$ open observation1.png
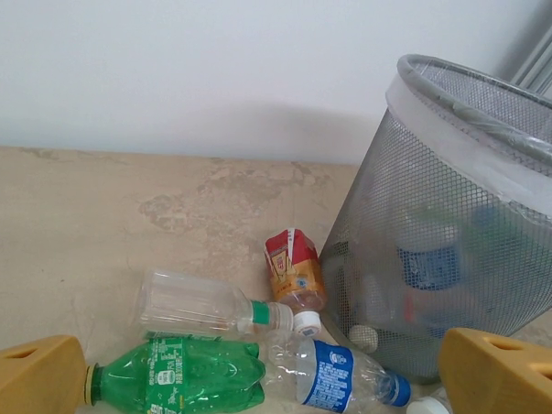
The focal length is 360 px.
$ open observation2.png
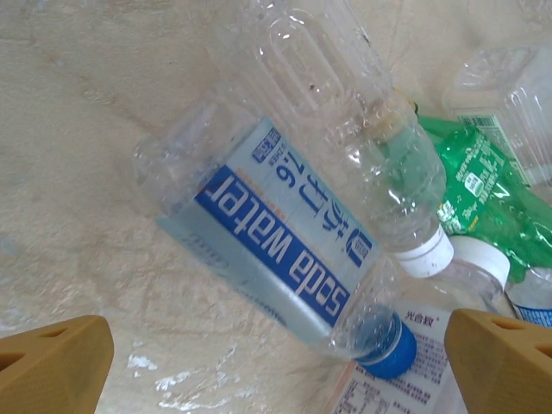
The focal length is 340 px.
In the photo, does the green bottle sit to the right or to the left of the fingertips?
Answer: right
